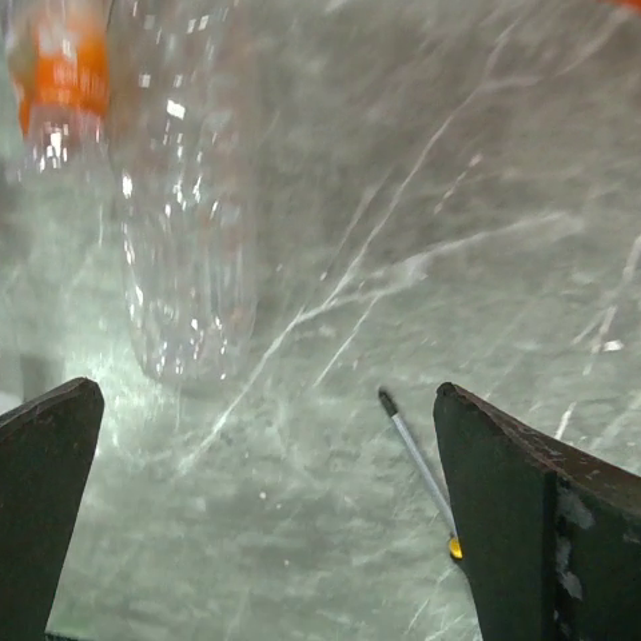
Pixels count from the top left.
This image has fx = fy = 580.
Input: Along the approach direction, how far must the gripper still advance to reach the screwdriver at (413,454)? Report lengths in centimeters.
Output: 6.5
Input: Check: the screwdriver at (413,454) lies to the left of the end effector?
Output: No.
